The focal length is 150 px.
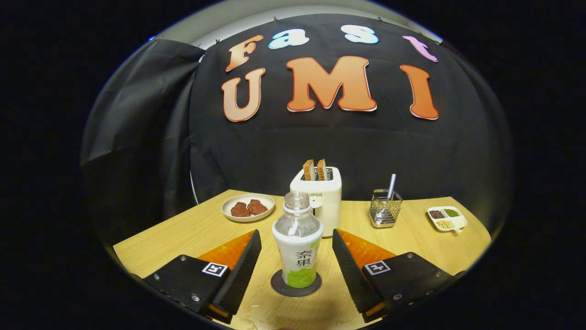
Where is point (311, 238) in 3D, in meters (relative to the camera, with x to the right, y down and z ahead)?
(0.013, 0.071, 0.126)

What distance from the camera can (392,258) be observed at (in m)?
0.068

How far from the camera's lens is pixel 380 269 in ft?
0.198

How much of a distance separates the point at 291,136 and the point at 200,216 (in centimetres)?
49.1

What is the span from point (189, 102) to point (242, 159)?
747 millimetres

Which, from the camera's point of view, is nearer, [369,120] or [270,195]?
[369,120]

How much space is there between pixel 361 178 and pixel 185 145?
1099 mm

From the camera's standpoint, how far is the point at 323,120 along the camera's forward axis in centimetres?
50.7

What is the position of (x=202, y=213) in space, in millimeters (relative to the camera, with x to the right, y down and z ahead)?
(-353, 182, 461)

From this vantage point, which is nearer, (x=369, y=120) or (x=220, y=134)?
(x=369, y=120)

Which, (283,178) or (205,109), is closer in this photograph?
(283,178)

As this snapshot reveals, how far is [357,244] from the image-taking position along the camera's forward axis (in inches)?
4.27

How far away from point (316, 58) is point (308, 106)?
10.44 inches

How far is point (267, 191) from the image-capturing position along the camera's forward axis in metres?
0.692

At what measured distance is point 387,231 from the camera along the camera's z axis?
305 millimetres

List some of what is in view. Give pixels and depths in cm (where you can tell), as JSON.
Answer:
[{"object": "small divided dish", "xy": [447, 218]}, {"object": "dark round coaster", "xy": [296, 293]}, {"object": "white toaster", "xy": [320, 197], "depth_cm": 30.6}, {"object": "wire holder", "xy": [385, 208]}, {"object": "plate", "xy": [247, 207], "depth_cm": 48.3}, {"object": "wooden table", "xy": [412, 238], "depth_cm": 24.6}]

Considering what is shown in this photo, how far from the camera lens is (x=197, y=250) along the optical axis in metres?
0.258

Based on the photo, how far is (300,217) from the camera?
137 mm
